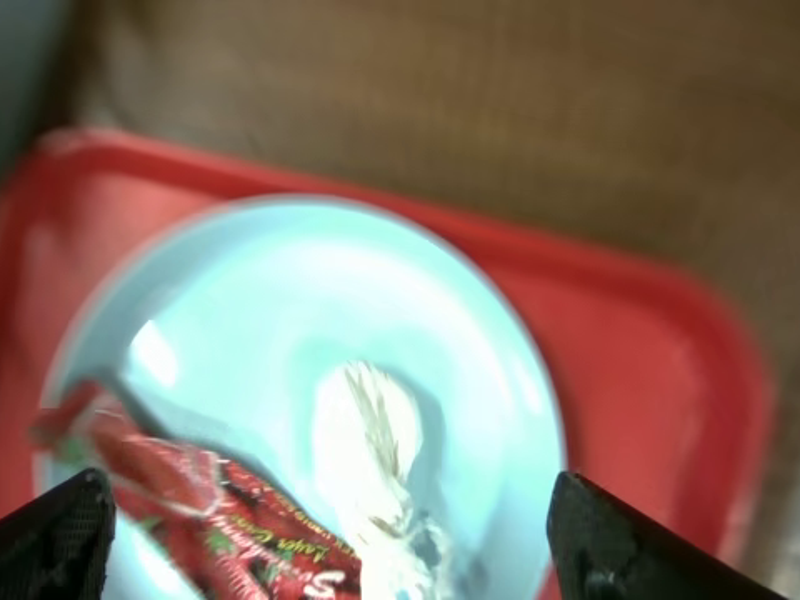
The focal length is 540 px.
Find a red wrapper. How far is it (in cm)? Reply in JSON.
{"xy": [240, 539], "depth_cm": 19.6}
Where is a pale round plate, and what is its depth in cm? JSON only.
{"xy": [299, 284], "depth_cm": 20.6}
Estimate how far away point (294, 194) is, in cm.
20.8
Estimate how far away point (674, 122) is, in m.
0.204
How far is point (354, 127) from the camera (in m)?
0.221
